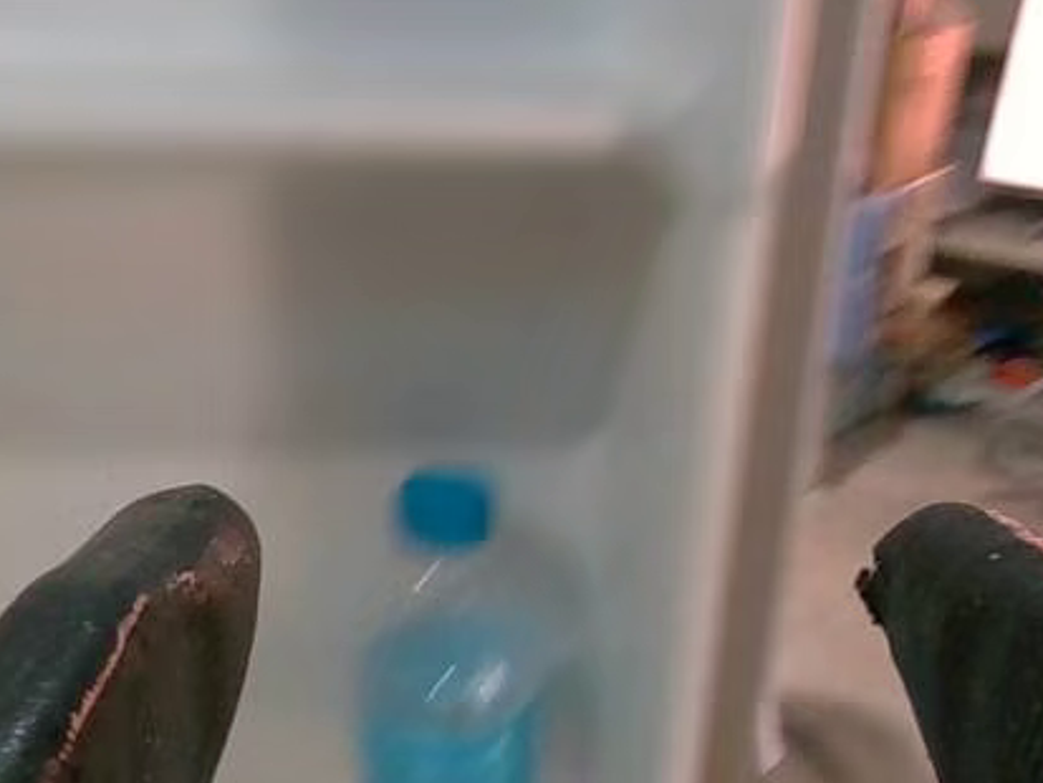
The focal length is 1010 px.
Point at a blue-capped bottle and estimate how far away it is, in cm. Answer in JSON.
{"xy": [458, 650], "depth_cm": 32.4}
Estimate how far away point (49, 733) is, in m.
0.062
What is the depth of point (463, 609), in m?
0.323
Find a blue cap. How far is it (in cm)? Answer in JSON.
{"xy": [445, 501], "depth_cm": 30.3}
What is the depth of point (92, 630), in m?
0.069
